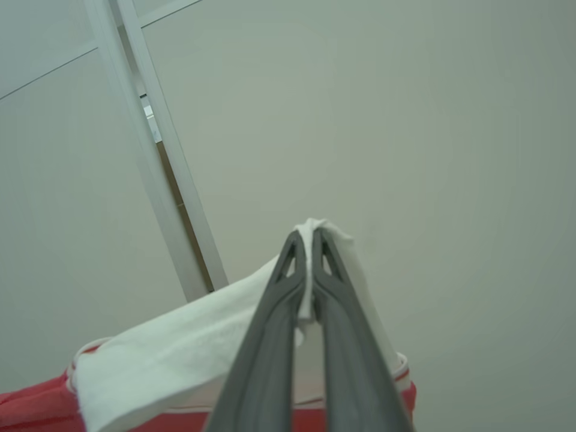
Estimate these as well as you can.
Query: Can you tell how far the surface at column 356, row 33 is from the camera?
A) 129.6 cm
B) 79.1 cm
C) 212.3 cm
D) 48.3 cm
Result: D) 48.3 cm
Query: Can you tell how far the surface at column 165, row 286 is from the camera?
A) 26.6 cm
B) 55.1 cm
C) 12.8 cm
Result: B) 55.1 cm
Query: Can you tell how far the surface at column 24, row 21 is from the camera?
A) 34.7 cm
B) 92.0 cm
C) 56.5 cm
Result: C) 56.5 cm
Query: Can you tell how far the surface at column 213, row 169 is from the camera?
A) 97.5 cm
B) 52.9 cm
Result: B) 52.9 cm
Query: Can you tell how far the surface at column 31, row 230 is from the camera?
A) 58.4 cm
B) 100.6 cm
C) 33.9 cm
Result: A) 58.4 cm
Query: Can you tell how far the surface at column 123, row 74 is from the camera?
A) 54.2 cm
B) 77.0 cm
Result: A) 54.2 cm
